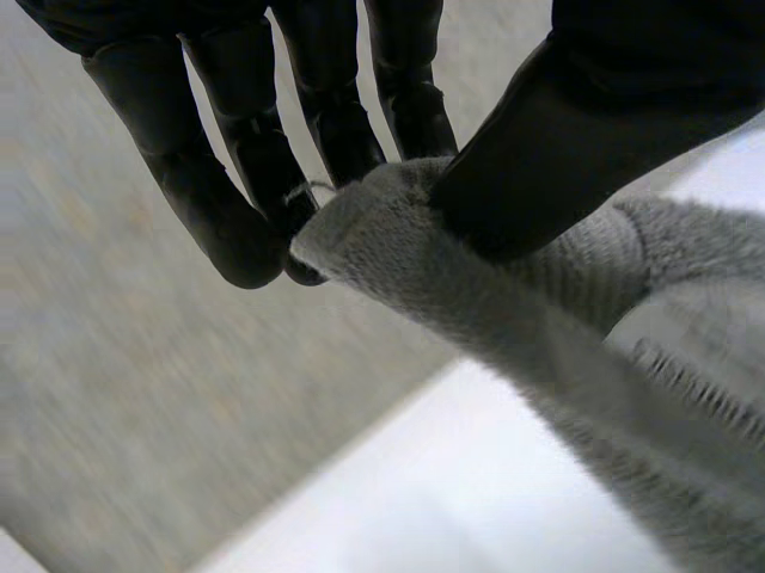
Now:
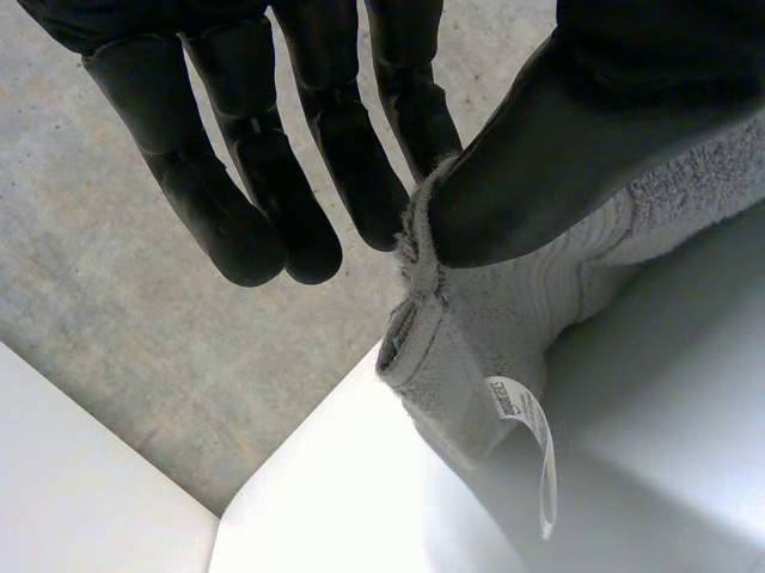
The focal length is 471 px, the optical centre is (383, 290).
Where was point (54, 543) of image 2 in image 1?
out of view
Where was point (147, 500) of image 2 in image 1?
out of view
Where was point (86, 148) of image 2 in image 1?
[50, 220]
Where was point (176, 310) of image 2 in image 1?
[117, 407]
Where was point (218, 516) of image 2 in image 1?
out of view
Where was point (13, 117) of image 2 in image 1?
out of view
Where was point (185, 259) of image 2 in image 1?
[139, 354]
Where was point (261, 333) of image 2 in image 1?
[206, 441]
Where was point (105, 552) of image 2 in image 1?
out of view
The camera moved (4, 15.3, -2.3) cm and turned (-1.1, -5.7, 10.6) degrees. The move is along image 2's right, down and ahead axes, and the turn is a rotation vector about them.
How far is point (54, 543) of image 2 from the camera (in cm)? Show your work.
Match in image 1: out of view, so can't triangulate
Depth by eye: about 38.2 cm
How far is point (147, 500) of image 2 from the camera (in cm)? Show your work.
Match in image 1: out of view, so can't triangulate
Depth by eye: about 52.2 cm
